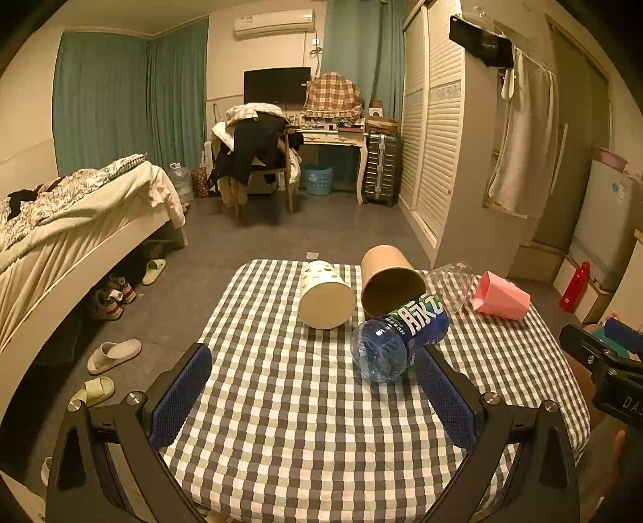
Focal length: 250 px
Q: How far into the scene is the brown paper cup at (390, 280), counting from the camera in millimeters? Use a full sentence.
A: The brown paper cup at (390, 280) appears at a camera distance of 339 millimetres.
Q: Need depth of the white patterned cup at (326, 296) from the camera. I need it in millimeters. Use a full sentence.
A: Relative to the camera, the white patterned cup at (326, 296) sits at a depth of 296 millimetres.
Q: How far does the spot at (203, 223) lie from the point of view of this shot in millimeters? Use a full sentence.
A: The distance from the camera to the spot at (203, 223) comes out to 1912 millimetres.
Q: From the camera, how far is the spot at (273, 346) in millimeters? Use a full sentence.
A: The range from the camera to the spot at (273, 346) is 292 millimetres.
